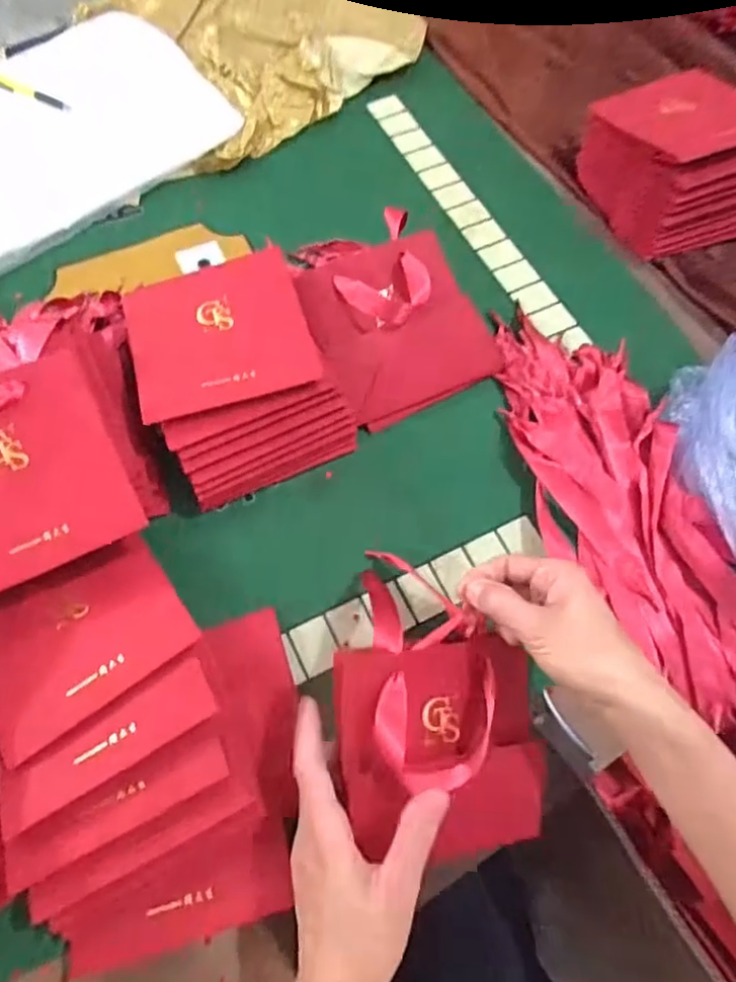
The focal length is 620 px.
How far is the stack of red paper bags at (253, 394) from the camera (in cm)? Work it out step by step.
Opposite edges: (184, 275), (273, 485)
True size ≈ 19.2 cm
Size in pixels = √((273 - 184)² + (485 - 275)²) = 228 px
Distance = focal length · true size / size in pixels = 620 · 19.2 / 228 = 52.2 cm
